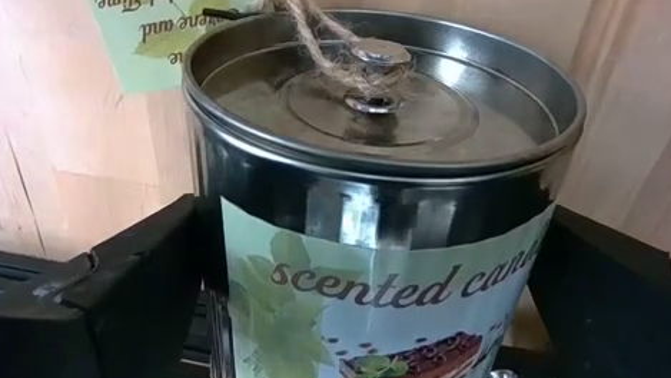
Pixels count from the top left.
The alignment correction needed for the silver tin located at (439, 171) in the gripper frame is 1cm right and 3cm up.
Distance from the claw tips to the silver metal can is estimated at 4cm.
